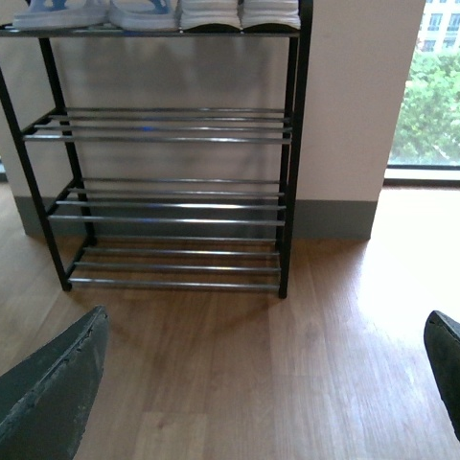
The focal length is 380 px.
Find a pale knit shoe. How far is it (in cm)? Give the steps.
Location: (38, 16)
Opposite edges: (15, 14), (106, 14)
Apparent size = 106 − 15 = 91 px
True size ≈ 13.6 cm
Distance from the camera = focal length × true size / apparent size = 380 × 13.6 / 91 = 56.8 cm
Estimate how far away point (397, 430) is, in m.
0.592
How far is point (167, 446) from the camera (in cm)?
57.5
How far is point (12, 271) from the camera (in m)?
0.921
